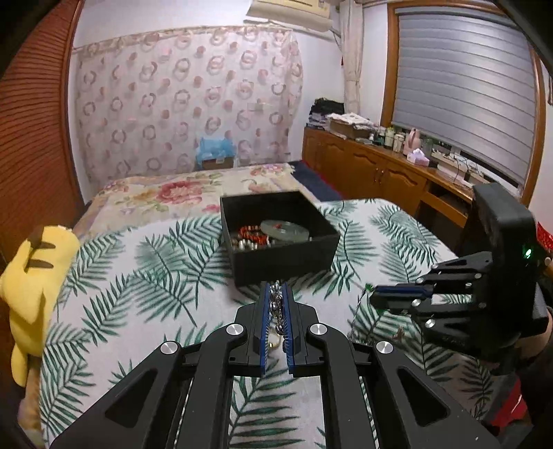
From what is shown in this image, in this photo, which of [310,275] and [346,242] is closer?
[310,275]

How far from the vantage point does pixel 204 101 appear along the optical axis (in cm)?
161.9

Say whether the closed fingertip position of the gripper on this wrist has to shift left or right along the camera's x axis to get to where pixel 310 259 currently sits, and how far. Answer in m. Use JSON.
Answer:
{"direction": "right", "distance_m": 0.041}

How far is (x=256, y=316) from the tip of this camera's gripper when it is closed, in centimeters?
4.3

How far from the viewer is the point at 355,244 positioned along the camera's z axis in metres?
0.323

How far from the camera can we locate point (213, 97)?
1635 mm

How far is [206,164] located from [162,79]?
0.967 m

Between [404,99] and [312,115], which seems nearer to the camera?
[404,99]

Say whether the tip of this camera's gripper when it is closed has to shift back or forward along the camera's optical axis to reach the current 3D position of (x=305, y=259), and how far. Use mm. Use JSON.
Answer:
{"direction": "forward", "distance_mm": 115}

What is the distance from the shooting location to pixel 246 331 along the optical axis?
79 millimetres

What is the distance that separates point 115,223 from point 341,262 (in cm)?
93.2

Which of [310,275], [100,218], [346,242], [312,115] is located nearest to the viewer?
[310,275]

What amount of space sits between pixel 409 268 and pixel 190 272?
319 millimetres

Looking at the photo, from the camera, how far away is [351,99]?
175.2 cm

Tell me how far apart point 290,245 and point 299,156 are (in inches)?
90.44

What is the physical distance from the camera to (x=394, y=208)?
45.0cm

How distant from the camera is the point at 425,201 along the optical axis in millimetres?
1091

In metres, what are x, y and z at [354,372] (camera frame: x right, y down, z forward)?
(0.025, 0.045, 0.055)

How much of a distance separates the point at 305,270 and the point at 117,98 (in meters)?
2.158

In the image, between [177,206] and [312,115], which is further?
[312,115]

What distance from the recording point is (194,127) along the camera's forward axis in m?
1.728

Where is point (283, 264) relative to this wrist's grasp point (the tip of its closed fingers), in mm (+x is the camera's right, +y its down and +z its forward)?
(8, -2, 108)

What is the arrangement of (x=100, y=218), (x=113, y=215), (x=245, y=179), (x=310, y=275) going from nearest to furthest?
(x=310, y=275) → (x=100, y=218) → (x=113, y=215) → (x=245, y=179)

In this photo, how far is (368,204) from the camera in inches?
17.55

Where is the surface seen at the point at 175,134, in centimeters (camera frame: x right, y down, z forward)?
(-95.0, -94.1, 167.7)

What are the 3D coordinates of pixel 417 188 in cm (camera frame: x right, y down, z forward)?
(90.6, -30.0, 112.8)

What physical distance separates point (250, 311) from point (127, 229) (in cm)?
33.2
